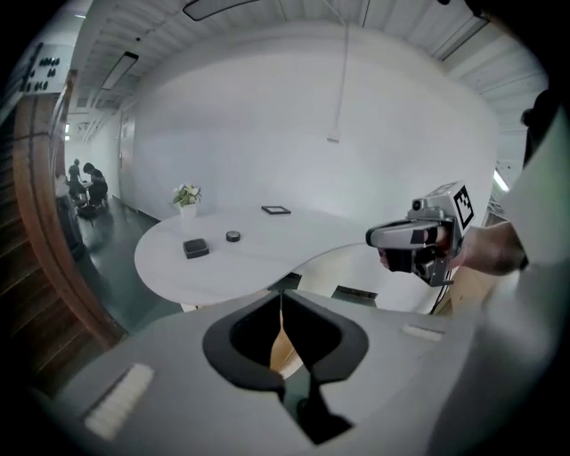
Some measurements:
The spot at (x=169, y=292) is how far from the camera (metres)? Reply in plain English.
From the viewpoint of this photo, the spot at (x=169, y=292) is 0.216 m away.
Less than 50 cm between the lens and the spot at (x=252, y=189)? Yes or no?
No.
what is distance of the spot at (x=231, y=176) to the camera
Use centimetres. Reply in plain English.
From the viewpoint of this photo, the spot at (x=231, y=176) is 114.3 cm away.
